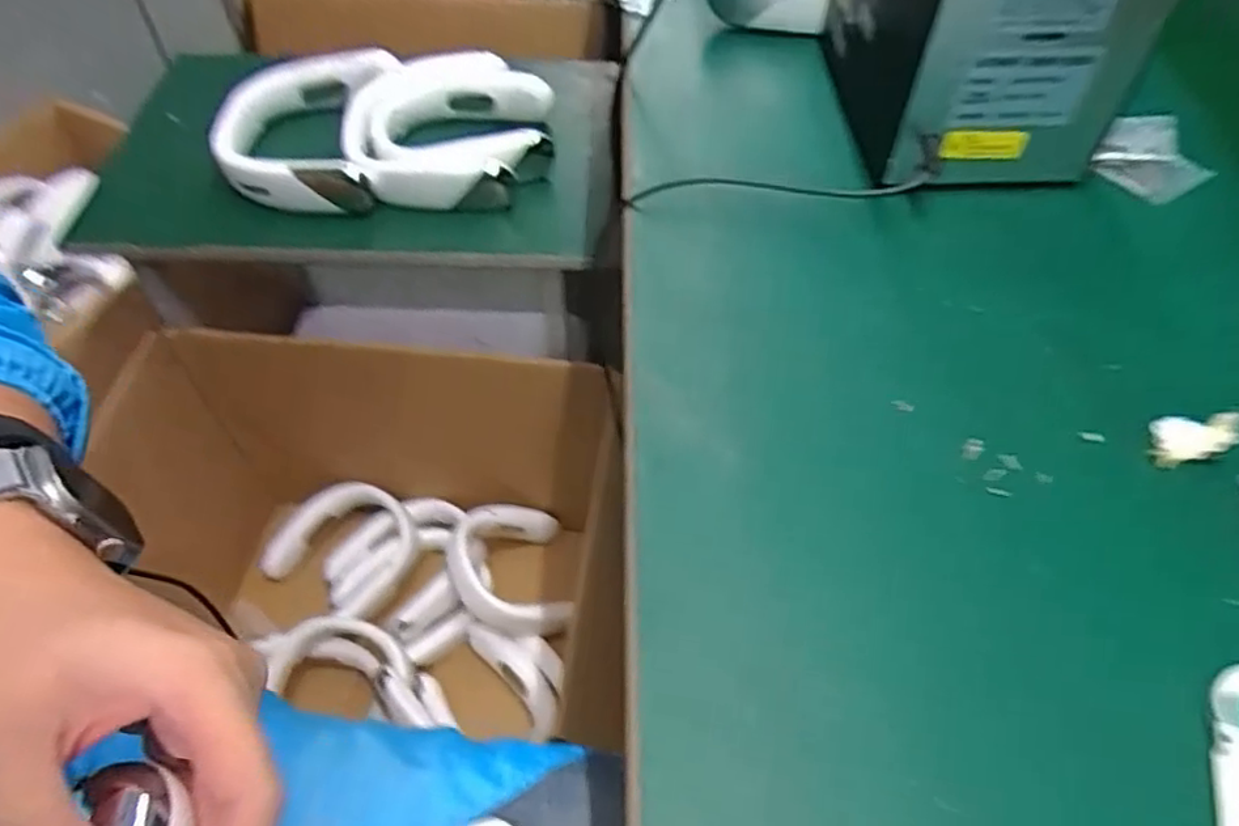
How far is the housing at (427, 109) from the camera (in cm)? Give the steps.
Edge pixels: (339, 132), (550, 132)
Actual size ~ 24.5 cm
Size in pixels = 550 - 339 = 211 px
Focal length ~ 770 px
Distance = focal length * actual size / size in pixels = 770 * 24.5 / 211 = 89.4 cm
